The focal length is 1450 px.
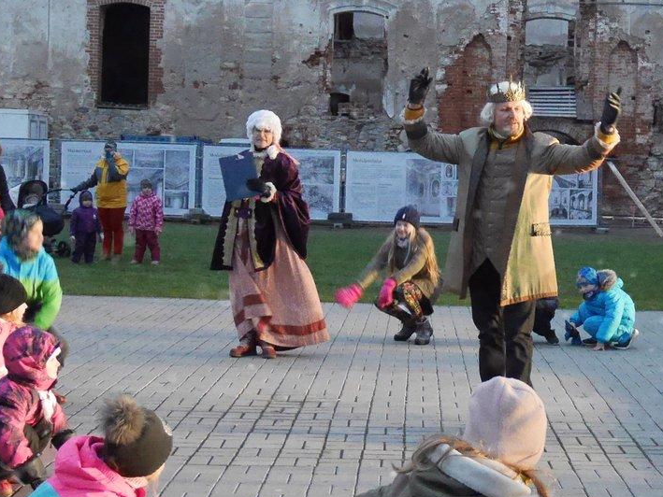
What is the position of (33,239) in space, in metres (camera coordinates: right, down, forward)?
(-1.64, -0.05, 8.25)

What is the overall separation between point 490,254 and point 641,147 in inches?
1168

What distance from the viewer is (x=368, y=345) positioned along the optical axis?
1253cm

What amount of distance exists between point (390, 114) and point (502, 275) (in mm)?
29241

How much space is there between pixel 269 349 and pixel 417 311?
1.77 m

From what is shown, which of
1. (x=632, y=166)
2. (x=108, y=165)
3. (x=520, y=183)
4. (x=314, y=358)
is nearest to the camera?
(x=520, y=183)

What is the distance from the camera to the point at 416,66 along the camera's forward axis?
36.9 metres

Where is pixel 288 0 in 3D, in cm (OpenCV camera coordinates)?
(-106, -624, 3677)

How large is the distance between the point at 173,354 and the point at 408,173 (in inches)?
851

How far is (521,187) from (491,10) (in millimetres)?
29625

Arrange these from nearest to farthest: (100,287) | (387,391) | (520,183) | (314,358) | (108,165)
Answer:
(520,183)
(387,391)
(314,358)
(100,287)
(108,165)

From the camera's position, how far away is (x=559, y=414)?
884cm

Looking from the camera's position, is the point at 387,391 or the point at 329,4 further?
the point at 329,4

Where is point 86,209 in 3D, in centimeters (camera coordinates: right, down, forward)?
(-348, -55, 2115)

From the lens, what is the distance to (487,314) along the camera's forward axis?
7.90 m

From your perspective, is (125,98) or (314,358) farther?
(125,98)

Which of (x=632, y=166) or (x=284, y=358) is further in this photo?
(x=632, y=166)

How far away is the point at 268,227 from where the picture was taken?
36.1 feet

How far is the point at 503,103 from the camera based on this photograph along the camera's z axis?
7.63m

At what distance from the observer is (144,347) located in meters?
11.7

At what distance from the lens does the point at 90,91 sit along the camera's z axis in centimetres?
3696

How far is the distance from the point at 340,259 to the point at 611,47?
1643cm

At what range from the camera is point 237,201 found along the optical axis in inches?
439
